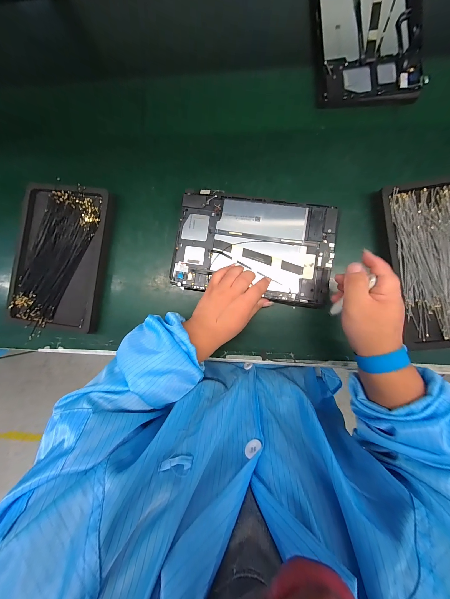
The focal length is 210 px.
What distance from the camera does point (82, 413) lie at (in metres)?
0.204

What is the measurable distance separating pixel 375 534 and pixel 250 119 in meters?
0.524

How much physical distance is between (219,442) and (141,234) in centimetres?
33.7

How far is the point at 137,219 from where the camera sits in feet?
1.205

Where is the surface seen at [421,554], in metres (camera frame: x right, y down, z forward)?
(0.134, 0.175, 0.142)

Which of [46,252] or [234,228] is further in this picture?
[46,252]

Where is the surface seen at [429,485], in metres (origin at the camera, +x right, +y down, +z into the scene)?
(0.186, 0.169, 0.189)

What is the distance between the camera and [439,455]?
19.6 centimetres

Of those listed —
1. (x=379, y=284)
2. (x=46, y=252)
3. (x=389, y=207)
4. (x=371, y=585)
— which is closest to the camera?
(x=371, y=585)

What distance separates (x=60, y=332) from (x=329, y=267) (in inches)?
18.54

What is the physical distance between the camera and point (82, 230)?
0.360 m

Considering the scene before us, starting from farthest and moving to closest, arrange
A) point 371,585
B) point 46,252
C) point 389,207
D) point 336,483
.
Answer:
point 46,252
point 389,207
point 336,483
point 371,585

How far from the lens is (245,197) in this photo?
328mm

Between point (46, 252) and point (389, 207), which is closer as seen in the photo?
point (389, 207)

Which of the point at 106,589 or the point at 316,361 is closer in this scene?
the point at 106,589

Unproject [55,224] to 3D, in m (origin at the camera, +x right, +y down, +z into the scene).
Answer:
(-0.299, -0.133, 0.367)

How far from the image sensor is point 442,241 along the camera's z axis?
31.1 cm

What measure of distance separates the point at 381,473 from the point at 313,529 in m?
0.095

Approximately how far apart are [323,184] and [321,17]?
0.901ft

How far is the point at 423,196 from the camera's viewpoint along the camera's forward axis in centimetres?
31.8

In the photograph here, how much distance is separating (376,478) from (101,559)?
237 mm

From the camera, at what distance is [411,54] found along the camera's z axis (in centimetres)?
32.7

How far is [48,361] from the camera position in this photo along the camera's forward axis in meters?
1.179
